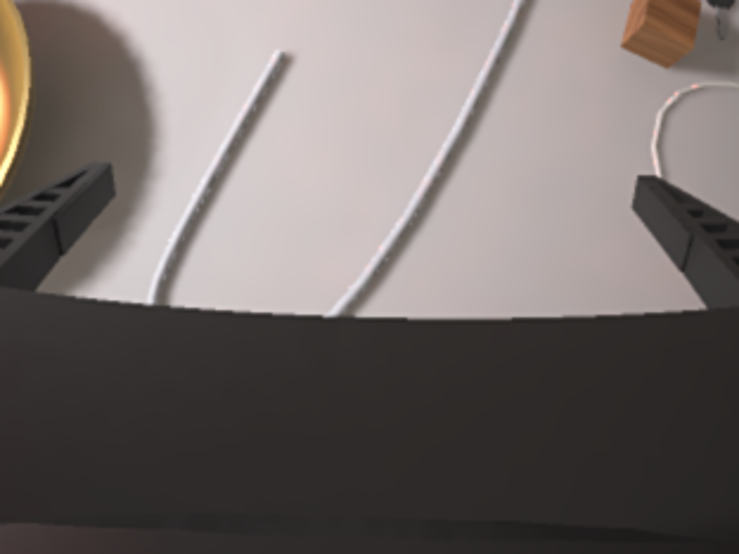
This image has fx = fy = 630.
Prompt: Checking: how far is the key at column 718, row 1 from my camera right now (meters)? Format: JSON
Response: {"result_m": 0.295}

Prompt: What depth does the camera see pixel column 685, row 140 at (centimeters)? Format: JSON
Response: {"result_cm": 29.5}

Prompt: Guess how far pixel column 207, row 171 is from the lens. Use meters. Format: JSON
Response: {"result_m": 0.281}

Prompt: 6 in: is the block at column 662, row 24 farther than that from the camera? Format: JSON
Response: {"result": true}

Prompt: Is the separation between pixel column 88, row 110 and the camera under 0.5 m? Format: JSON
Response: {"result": true}

